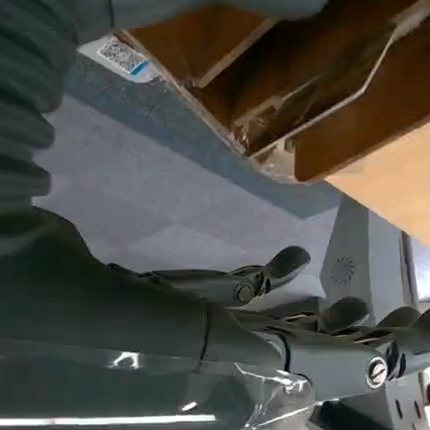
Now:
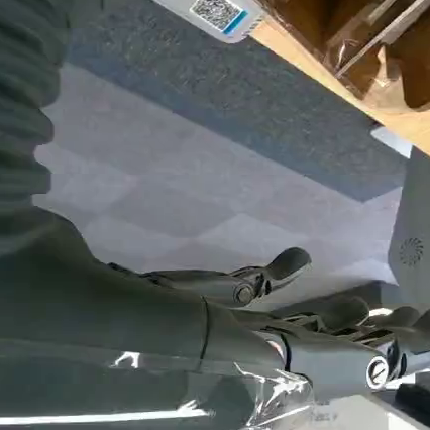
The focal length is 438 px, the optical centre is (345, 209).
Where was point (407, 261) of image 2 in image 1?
[338, 280]
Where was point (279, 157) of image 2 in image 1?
[219, 170]
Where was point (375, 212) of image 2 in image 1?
[314, 229]
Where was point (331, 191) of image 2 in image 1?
[272, 206]
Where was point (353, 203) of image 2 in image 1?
[293, 219]
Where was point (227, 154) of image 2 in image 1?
[166, 164]
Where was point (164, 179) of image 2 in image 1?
[96, 184]
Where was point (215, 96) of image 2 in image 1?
[155, 105]
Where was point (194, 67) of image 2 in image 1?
hidden
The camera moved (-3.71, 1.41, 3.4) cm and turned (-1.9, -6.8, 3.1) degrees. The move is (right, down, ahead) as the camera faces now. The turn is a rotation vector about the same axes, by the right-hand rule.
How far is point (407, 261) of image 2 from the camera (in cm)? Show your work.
In image 1: (338, 280)
Lens distortion: small
Without the rotation = (338, 280) rotated by (1.9, 6.8, -3.1) degrees = (394, 264)
Shift in x = 394 - 407 = -13 px
Pixels from centre = 394 - 345 = 49 px
Depth = (focal length · move right - pixels from centre · move ahead) / shift = (438 · (-3.71) - 49 · 3.4) / (-13) = (-1624.98 - 166.6) / (-13) = -1791.58 / (-13) = 137.8 cm
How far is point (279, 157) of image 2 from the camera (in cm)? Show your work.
In image 1: (219, 170)
Lens distortion: small
Without the rotation = (219, 170) rotated by (1.9, 6.8, -3.1) degrees = (271, 162)
Shift in x = 271 - 279 = -8 px, too small to triangulate
Depth by eye ≈ 190.0 cm
